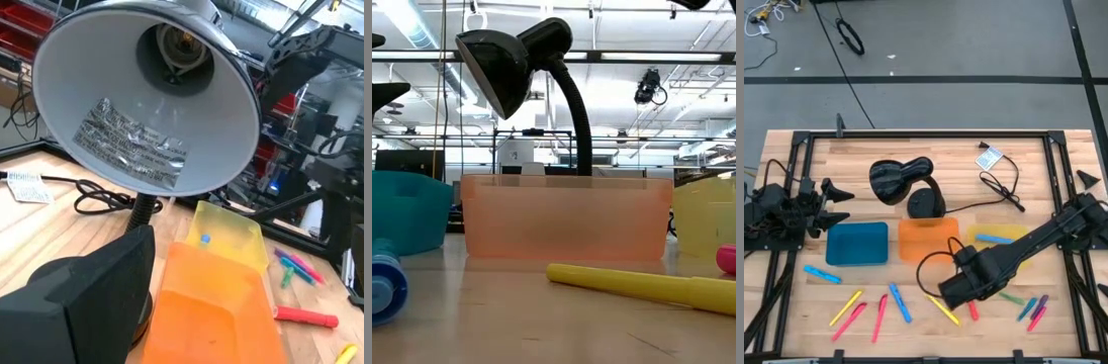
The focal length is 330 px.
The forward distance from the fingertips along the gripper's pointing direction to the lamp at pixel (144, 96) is 7 inches.
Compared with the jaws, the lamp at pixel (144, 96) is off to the left.
